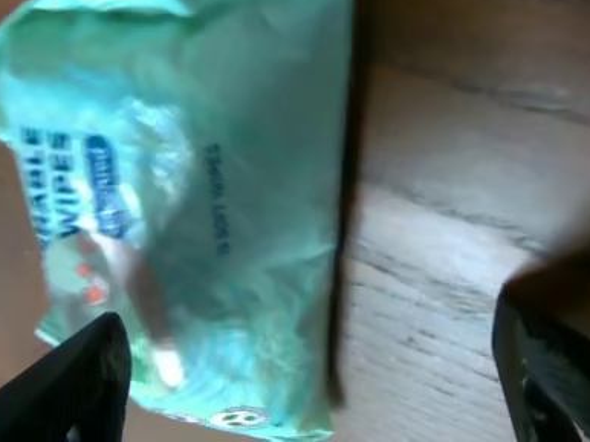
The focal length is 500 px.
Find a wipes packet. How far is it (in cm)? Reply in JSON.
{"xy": [197, 152], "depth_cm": 8.5}
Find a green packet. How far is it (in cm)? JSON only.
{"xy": [197, 182], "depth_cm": 8.8}
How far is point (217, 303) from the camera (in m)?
0.100
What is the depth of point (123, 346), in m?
0.094
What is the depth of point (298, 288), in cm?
10.4
